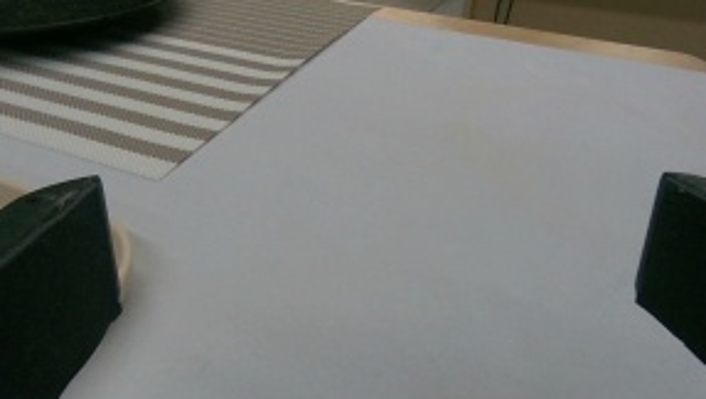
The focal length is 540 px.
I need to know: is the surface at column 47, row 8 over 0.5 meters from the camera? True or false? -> false
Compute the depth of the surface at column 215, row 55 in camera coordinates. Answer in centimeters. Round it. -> 35 centimeters
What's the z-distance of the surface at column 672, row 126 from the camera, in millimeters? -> 294 millimeters
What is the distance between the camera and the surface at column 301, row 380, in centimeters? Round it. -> 16 centimeters
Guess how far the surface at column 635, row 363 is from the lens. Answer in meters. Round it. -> 0.17 meters
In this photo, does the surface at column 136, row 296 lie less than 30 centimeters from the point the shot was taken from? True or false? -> true
